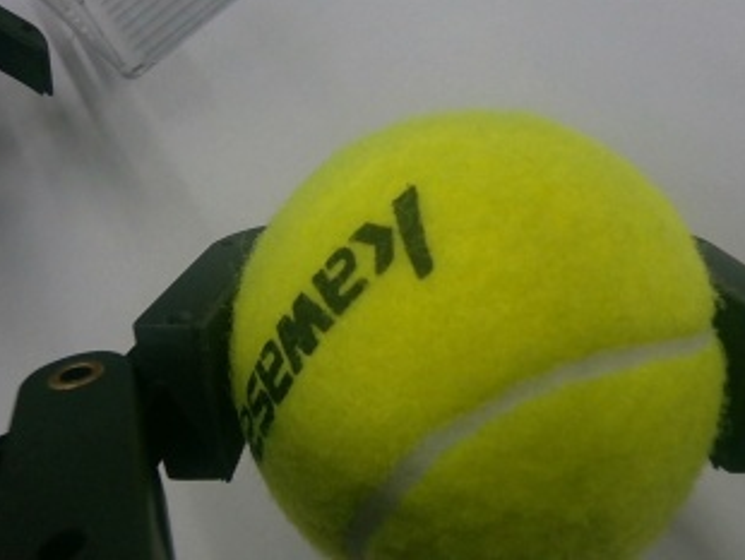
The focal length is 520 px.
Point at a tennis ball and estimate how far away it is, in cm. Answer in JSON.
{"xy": [477, 352], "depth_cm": 5.4}
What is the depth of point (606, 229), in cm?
5.9
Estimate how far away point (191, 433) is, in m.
0.076
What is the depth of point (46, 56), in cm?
19.1
